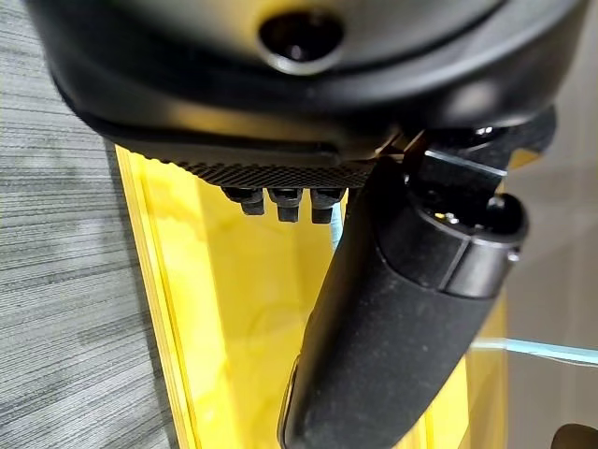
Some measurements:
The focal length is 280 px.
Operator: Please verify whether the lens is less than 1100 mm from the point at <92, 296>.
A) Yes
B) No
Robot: A
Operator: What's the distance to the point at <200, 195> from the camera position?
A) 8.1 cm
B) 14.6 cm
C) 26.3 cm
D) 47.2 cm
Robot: D
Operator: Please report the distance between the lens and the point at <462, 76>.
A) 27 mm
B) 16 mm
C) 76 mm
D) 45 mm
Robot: D
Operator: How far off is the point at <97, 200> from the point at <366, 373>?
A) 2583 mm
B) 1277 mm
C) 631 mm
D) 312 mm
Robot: C
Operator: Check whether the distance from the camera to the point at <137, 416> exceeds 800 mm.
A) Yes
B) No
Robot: B
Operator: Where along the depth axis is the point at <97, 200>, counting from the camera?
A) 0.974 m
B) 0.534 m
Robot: B
